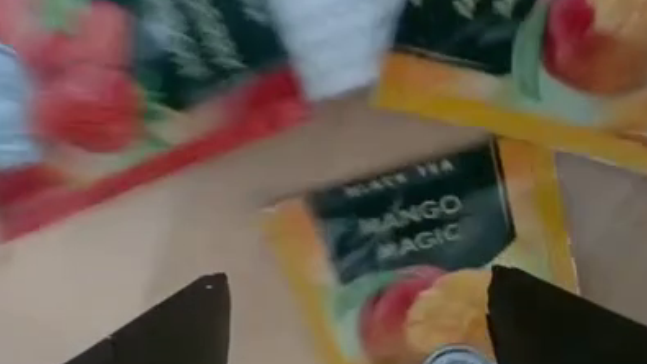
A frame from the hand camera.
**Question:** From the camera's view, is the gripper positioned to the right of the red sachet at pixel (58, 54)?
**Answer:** yes

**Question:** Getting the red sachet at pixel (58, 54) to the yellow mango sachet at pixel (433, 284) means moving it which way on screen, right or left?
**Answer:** right

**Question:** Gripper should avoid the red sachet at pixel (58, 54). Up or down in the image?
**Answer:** down

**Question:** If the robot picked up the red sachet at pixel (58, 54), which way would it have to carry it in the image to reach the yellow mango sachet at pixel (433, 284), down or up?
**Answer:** down

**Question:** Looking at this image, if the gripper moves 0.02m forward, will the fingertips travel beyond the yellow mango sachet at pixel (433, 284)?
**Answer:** yes

